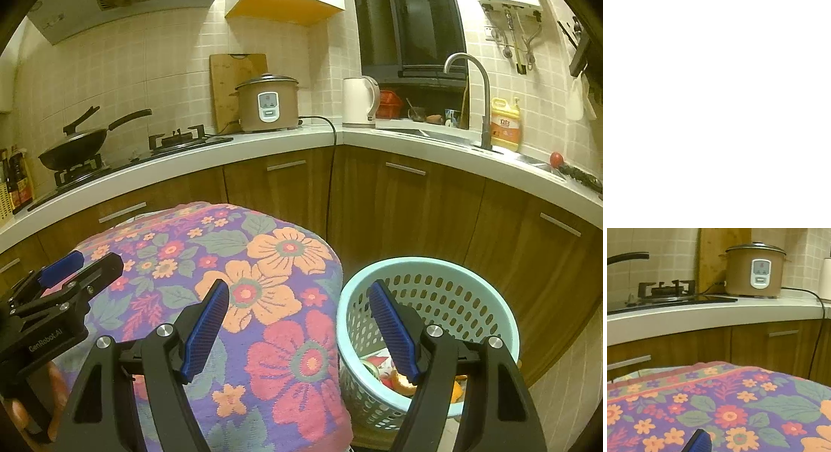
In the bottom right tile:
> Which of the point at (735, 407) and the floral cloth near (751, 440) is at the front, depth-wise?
The floral cloth near (751, 440)
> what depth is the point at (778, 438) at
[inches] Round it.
9 in
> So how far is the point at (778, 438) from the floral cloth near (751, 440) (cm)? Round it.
3 cm
